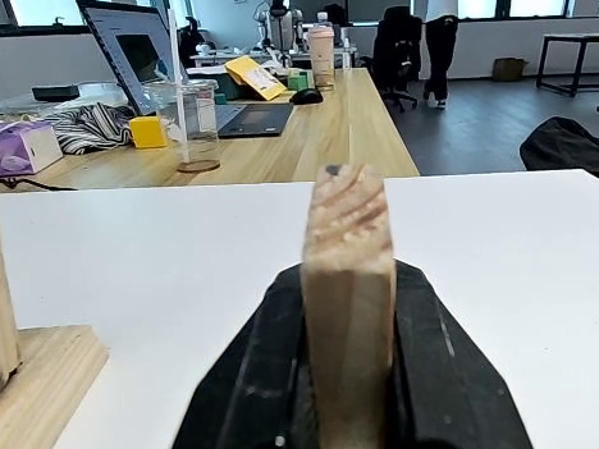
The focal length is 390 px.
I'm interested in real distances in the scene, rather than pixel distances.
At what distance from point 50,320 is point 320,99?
0.865m

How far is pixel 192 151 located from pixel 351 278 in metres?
0.589

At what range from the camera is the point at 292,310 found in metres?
0.070

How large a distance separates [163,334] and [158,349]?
0.012m

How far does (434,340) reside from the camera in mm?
61

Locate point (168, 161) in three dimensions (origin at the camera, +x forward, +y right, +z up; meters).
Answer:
(0.630, -0.197, 0.094)

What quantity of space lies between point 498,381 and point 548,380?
157 millimetres

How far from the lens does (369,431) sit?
6.6cm

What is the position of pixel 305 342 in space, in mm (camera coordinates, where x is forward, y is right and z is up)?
(65, 1, -20)

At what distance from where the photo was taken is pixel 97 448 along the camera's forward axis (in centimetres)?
16.6

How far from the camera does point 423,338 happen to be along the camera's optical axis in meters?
0.061

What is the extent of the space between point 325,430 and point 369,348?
2.0 centimetres

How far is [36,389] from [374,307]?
0.658 ft

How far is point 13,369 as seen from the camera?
0.197 meters

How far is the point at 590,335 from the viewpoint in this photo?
19.2 centimetres

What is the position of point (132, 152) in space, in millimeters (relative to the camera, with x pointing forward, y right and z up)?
(698, -275, 117)

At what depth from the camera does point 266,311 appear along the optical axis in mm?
71

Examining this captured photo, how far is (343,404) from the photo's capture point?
0.210 feet
